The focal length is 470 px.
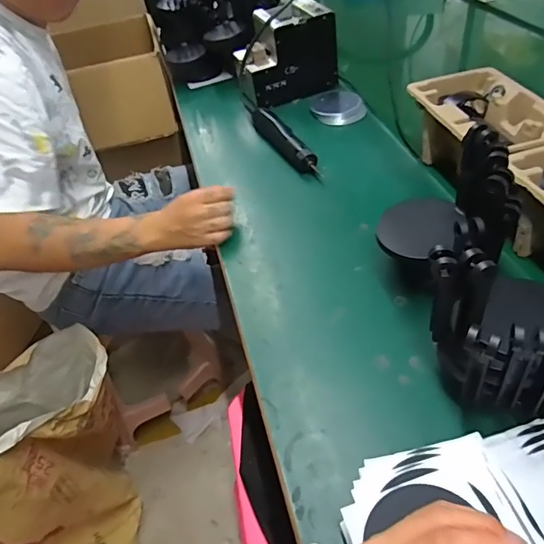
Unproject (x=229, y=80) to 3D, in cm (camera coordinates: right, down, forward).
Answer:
(-9.5, -43.3, 105.9)

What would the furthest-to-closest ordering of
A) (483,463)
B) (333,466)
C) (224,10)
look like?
(224,10), (333,466), (483,463)

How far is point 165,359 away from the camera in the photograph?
1421 millimetres

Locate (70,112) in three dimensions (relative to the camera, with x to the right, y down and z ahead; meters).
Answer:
(-0.339, -0.268, 0.788)

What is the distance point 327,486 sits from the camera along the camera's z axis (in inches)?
16.55

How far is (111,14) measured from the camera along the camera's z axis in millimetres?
1358

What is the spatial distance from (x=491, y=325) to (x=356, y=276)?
0.21 m

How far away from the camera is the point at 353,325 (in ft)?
1.80

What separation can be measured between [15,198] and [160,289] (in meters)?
0.30

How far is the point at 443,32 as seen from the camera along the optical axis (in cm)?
155.1

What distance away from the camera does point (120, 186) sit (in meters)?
1.06

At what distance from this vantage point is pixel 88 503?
36.67 inches

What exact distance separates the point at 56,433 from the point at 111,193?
464 millimetres

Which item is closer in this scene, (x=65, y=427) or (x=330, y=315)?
(x=330, y=315)

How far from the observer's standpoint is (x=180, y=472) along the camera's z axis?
3.847ft

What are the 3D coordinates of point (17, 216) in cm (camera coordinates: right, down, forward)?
(-34.8, -7.5, 64.0)

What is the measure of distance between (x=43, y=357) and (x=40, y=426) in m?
0.15

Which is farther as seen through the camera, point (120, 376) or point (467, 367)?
point (120, 376)

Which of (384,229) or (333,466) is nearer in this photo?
(333,466)

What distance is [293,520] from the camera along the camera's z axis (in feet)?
1.32

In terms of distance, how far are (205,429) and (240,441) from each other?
0.55 meters

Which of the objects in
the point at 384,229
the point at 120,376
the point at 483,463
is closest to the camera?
the point at 483,463

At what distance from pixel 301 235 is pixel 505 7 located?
38.91 inches
